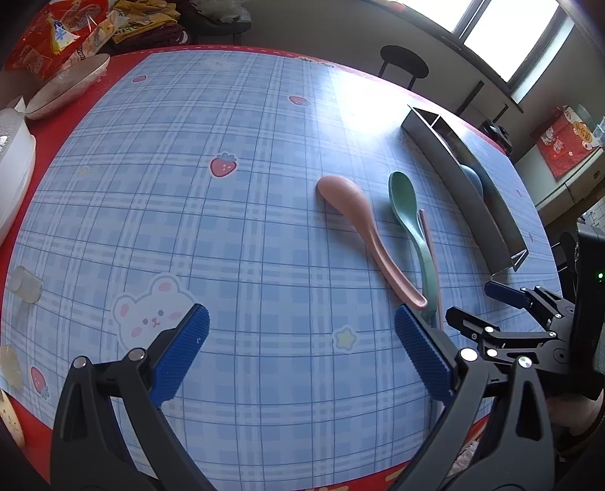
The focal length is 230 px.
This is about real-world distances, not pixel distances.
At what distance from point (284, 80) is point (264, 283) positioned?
0.309 m

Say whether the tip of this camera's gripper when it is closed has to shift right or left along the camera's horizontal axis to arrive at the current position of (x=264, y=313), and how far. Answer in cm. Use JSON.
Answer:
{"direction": "left", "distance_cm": 2.5}

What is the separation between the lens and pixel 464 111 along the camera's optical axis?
1.095 metres

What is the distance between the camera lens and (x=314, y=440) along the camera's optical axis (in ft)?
0.385

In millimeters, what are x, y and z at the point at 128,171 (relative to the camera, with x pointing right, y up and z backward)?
(-164, 67, -167)

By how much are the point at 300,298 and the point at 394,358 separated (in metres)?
0.091

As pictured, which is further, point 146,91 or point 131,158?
point 146,91

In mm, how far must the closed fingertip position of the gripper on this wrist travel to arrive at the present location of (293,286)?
35

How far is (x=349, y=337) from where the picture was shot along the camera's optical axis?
158 mm

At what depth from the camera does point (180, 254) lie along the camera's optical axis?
152 millimetres

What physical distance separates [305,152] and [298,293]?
14.5 centimetres

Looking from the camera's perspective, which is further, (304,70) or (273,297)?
(304,70)

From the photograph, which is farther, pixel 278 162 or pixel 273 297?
pixel 278 162

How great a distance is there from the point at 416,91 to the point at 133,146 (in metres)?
1.436

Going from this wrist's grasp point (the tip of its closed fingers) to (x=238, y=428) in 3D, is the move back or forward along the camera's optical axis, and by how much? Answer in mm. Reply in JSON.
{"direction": "back", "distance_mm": 20}

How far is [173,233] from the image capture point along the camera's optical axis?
15.7 cm

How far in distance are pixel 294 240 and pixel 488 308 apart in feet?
0.814

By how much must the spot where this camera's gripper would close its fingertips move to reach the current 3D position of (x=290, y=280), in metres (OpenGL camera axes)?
(-0.009, 0.007, -0.036)

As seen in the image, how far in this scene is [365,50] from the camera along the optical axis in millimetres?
834

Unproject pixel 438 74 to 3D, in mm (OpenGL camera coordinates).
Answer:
(777, 960, -898)

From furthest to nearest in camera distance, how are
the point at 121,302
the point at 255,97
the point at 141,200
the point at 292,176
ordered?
the point at 255,97, the point at 292,176, the point at 141,200, the point at 121,302

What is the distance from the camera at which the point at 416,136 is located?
30.0 centimetres

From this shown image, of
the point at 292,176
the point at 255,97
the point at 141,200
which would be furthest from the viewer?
the point at 255,97

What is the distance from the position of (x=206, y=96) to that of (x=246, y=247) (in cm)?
21.9

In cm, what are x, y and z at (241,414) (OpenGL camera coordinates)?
(-3.9, -11.1, -11.6)

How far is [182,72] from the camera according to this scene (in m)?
0.256

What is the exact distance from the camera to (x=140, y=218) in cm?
15.3
